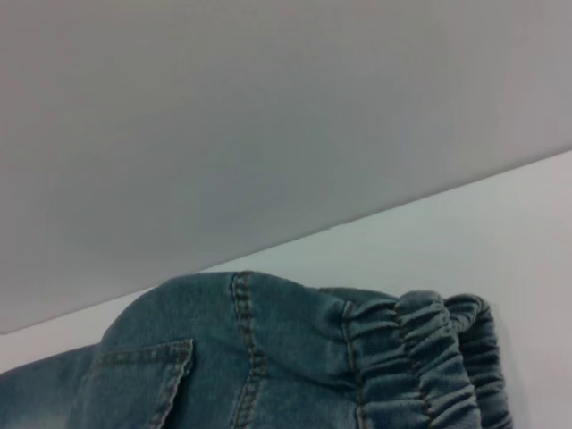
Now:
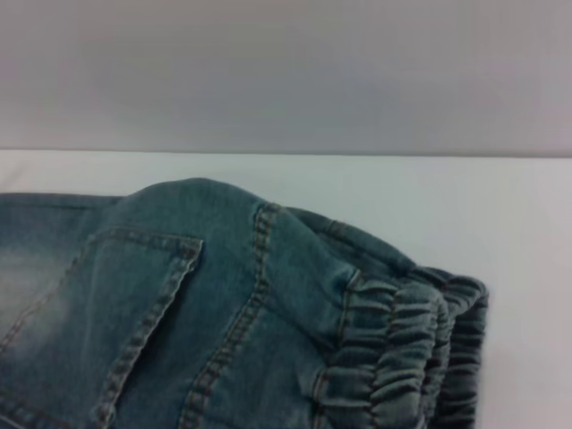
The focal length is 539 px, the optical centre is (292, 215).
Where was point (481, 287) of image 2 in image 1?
[478, 300]
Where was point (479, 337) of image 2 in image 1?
[493, 352]
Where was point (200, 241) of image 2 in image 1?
[190, 340]
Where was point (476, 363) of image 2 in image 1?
[499, 380]
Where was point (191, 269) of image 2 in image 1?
[187, 371]
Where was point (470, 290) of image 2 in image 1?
[467, 305]
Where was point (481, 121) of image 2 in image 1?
[430, 155]
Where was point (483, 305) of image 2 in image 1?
[488, 319]
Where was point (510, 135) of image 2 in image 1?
[462, 159]
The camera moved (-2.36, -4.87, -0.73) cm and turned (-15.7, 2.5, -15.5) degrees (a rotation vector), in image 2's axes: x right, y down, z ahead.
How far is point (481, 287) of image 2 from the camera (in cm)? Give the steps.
Same point in image 1: (478, 300)
Lens distortion: small
Without the rotation = (478, 300) rotated by (15.7, -2.5, 15.5) degrees = (440, 195)
Parallax in y = 195 - 287 = -92 px
Pixels from centre = 195 - 215 = -20 px
Depth = (focal length * move down - pixels from centre * move ahead) / parallax = (539 * (-4.87) - (-20) * (-0.73)) / (-92) = (-2624.93 - 14.6) / (-92) = -2639.53 / (-92) = 28.7 cm
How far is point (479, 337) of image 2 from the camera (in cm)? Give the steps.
Same point in image 1: (493, 352)
Lens distortion: small
Without the rotation = (493, 352) rotated by (15.7, -2.5, 15.5) degrees = (437, 245)
Parallax in y = 245 - 337 = -92 px
Pixels from centre = 245 - 215 = 30 px
Depth = (focal length * move down - pixels from centre * move ahead) / parallax = (539 * (-4.87) - 30 * (-0.73)) / (-92) = (-2624.93 - (-21.9)) / (-92) = -2603.03 / (-92) = 28.3 cm
